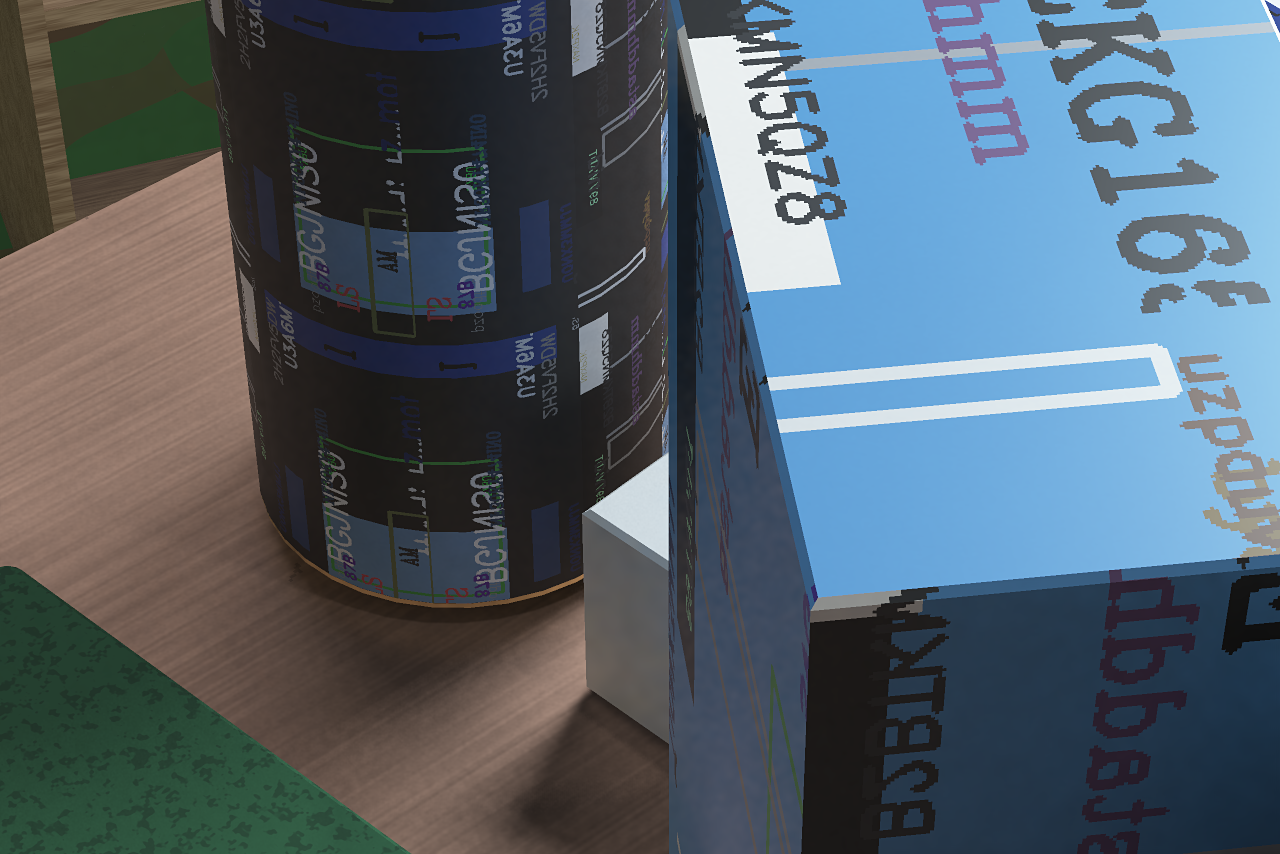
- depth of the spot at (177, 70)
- 83.4 inches
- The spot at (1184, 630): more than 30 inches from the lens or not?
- nope
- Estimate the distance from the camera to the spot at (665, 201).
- 19.5 inches
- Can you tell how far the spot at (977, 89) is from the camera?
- 13.9 inches
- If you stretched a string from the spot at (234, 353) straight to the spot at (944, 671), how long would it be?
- 11.0 inches
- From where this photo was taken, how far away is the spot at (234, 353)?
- 22.2 inches
